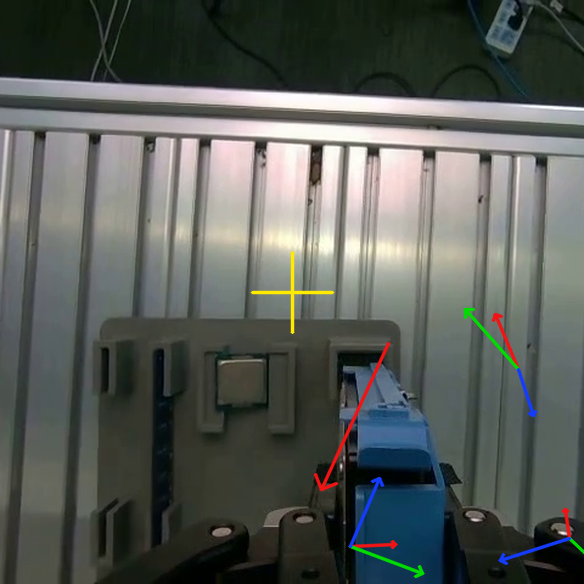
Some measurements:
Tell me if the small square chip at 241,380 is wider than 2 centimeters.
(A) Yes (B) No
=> A
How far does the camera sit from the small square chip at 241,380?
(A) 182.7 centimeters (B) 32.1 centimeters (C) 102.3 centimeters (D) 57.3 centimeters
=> B
